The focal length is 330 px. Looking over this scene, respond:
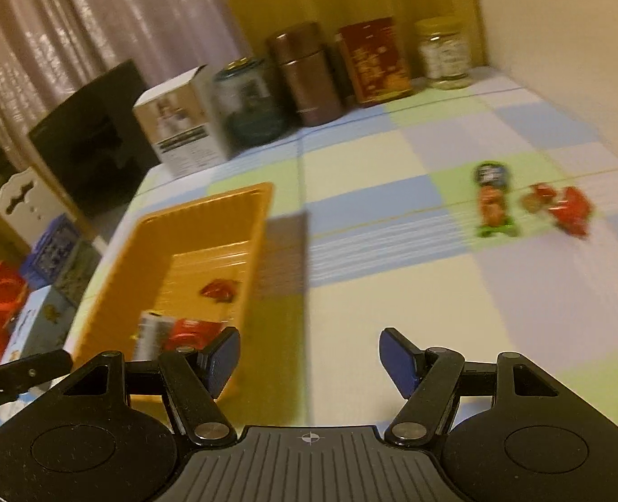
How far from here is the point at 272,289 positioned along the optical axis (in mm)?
359

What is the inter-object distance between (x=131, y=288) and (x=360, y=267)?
0.920 feet

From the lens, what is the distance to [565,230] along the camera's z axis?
0.900 feet

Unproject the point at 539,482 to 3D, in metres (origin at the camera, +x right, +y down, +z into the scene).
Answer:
(0.039, 0.039, 0.036)

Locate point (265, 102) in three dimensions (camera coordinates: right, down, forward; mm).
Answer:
(-81, -274, 577)

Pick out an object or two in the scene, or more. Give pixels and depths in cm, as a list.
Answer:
- green-ended snack stick (493, 201): 30.9 cm
- bare checked worktop (401, 302): 29.3 cm

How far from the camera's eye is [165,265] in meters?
0.444

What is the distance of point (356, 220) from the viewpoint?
0.391 meters

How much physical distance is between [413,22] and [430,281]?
22.46 inches

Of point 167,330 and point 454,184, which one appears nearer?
point 167,330

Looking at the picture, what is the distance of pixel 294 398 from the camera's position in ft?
0.861

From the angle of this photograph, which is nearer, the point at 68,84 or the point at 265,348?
the point at 265,348

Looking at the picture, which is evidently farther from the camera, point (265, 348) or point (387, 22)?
point (387, 22)

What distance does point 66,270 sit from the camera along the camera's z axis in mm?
777

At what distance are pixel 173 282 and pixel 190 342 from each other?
0.137 metres

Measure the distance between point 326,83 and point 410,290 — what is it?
1.438 feet

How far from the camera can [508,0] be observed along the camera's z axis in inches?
15.95

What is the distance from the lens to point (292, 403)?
25.9 cm
